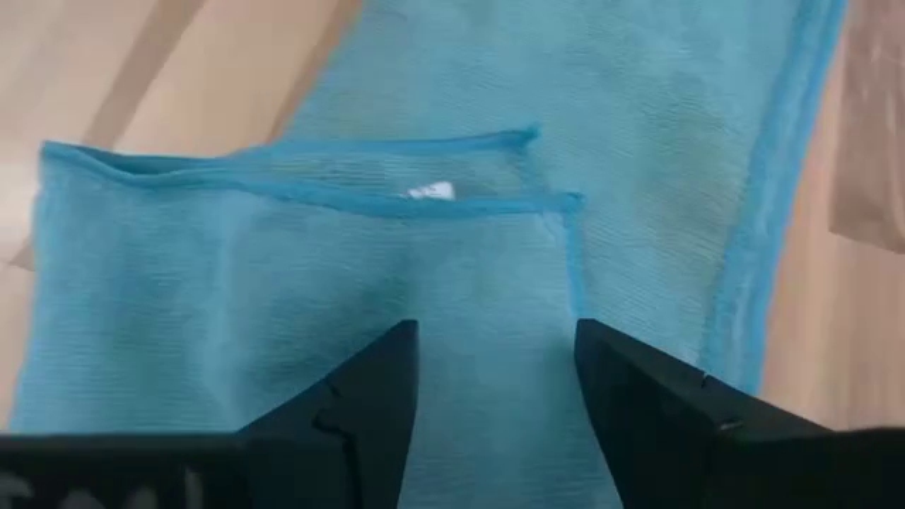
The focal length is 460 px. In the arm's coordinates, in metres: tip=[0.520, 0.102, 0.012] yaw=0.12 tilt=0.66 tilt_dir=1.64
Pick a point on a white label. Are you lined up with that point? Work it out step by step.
White label: pixel (430, 190)
Where the gripper would land if lowered vertically: (490, 342)
Gap right in the image ≈ -0.017 m
Gap up in the image ≈ 0.042 m
Image right, in the arm's axes = (cos(yaw), sin(yaw)) = (cos(0.12), sin(0.12)) = (0.993, 0.120)
Image up, in the arm's axes = (-sin(yaw), cos(yaw)) = (-0.120, 0.993)
Move = gap right · image right + gap up · image up = -0.017 · (0.993, 0.120) + 0.042 · (-0.120, 0.993) = (-0.022, 0.040) m
Target = tip + move = (0.520, 0.102) + (-0.022, 0.040) = (0.498, 0.142) m
Length of the move = √((-0.022)² + 0.040²) = 0.046 m
Lined up (within 0.02 m)? 0.046 ≥ 0.02, so no
